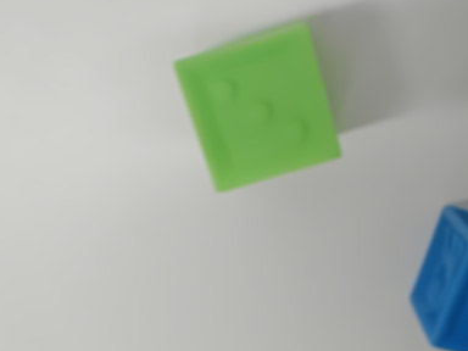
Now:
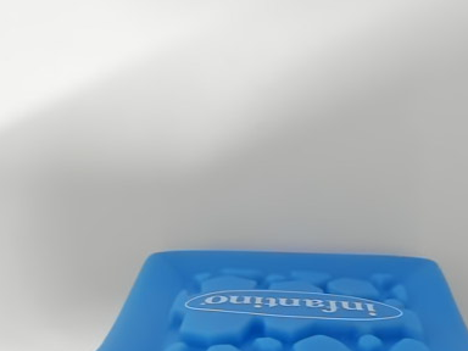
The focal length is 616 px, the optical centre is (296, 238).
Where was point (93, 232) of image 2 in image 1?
[428, 193]
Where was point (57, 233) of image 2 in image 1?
[414, 190]
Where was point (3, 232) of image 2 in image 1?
[394, 185]
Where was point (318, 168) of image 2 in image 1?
out of view
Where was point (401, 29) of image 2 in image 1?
out of view
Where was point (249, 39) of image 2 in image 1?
out of view
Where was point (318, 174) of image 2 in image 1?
out of view
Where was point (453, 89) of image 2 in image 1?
out of view
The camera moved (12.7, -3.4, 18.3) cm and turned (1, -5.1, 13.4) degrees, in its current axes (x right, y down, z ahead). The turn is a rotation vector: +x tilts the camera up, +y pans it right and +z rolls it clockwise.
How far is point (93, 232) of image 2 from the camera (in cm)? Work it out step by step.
In image 1: (428, 193)
Lens distortion: small
With the camera's turn undone = (428, 193) rotated by (-1, 5.1, -13.4) degrees = (473, 166)
Disparity in x = 473 - 93 = 380 px
Pixels from centre = 473 - 296 = 177 px
Depth = (focal length × move right - pixels from centre × move ahead) / disparity = (616 × 12.7 - 177 × 18.3) / 380 = (7823.2 - 3239.1) / 380 = 4584.1 / 380 = 12.1 cm
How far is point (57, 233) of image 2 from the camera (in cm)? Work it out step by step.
In image 1: (414, 190)
Lens distortion: small
With the camera's turn undone = (414, 190) rotated by (-1, 5.1, -13.4) degrees = (458, 167)
Disparity in x = 458 - 57 = 401 px
Pixels from centre = 458 - 296 = 162 px
Depth = (focal length × move right - pixels from centre × move ahead) / disparity = (616 × 12.7 - 162 × 18.3) / 401 = (7823.2 - 2964.6) / 401 = 4858.6 / 401 = 12.1 cm
